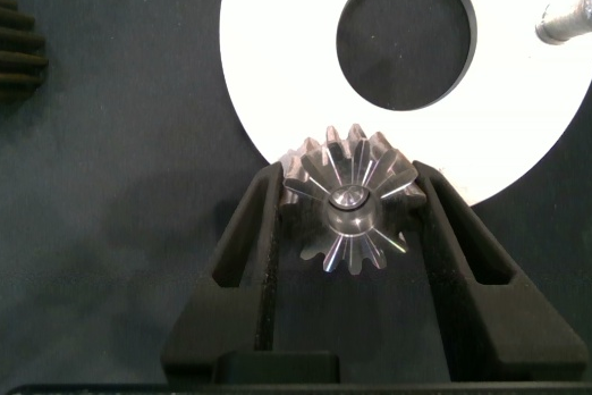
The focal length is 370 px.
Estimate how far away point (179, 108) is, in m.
0.152
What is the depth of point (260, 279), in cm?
7.7
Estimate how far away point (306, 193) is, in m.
0.108
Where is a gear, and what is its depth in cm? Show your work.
Pixel: (353, 194)
Edges: (326, 140), (382, 267)
Span in the image = sqrt((382 - 326)^2 + (267 - 140)^2) = 139 px
Actual span ≈ 4.1 cm
Depth = focal length * actual span / span in the image = 370 * 4.1 / 139 = 10.9 cm
